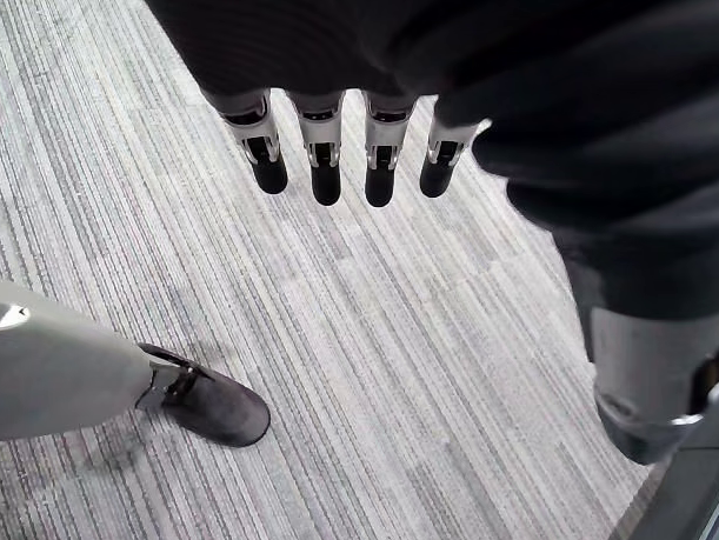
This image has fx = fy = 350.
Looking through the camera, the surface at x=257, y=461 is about 421 mm away.
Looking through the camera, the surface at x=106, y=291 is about 451 mm away.
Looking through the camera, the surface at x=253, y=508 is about 399 mm away.
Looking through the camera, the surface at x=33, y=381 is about 160 mm away.
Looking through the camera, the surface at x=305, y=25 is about 67 mm away.
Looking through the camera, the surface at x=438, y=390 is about 537 mm away.
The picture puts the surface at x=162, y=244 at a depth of 499 mm.
